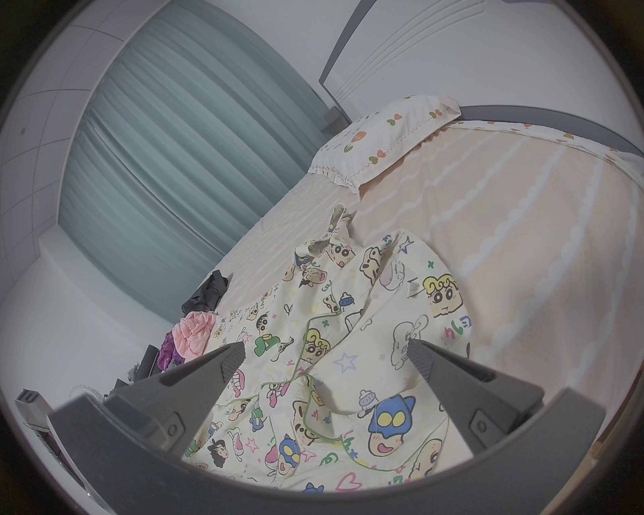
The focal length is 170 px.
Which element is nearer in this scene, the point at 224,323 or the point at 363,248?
the point at 363,248

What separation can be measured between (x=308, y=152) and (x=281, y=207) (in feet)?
2.450

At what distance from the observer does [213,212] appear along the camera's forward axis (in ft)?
4.679

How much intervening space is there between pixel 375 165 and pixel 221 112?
58.10 inches

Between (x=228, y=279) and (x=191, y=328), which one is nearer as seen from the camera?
(x=191, y=328)

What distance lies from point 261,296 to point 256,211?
4.331ft

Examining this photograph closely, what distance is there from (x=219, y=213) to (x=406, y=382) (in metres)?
1.751

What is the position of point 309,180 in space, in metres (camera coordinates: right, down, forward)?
(-0.069, -0.430, 0.913)

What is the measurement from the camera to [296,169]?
4.633 feet

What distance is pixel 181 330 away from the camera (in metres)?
0.468

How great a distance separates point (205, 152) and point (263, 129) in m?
0.525

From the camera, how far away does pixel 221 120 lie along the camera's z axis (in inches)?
41.25

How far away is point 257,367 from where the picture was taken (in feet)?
0.798

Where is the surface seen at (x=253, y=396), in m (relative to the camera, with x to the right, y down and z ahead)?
(-0.104, 0.211, 0.210)

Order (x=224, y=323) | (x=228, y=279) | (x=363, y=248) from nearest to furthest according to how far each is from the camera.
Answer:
(x=363, y=248), (x=224, y=323), (x=228, y=279)

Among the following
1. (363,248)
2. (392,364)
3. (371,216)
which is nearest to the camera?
(392,364)

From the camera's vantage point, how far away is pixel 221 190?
1345 mm

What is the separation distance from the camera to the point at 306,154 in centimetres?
137.3

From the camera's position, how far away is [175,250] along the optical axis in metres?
1.511

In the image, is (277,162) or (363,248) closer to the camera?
(363,248)

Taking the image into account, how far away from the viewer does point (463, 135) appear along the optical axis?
27.3 centimetres

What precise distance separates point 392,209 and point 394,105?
0.360m

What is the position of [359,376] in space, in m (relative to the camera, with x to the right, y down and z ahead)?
(0.038, 0.118, 0.150)
